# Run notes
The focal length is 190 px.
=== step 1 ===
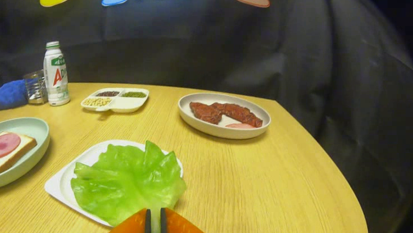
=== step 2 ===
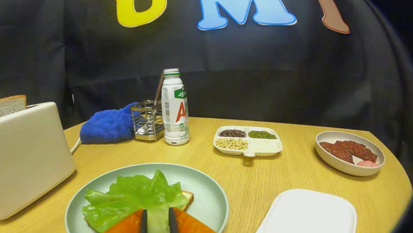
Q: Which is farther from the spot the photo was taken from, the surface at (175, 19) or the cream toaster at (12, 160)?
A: The surface at (175, 19)
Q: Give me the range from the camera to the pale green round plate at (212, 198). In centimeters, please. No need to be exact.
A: Approx. 22cm
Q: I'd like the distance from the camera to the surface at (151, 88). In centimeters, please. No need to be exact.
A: Approx. 73cm
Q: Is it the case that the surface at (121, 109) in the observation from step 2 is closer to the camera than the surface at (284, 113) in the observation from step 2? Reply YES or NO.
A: YES
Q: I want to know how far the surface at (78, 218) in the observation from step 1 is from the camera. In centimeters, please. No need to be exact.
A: Approx. 12cm
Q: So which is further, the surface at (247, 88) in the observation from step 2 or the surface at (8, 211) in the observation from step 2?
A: The surface at (247, 88) in the observation from step 2
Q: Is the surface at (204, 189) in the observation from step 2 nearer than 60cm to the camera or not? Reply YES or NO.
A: YES
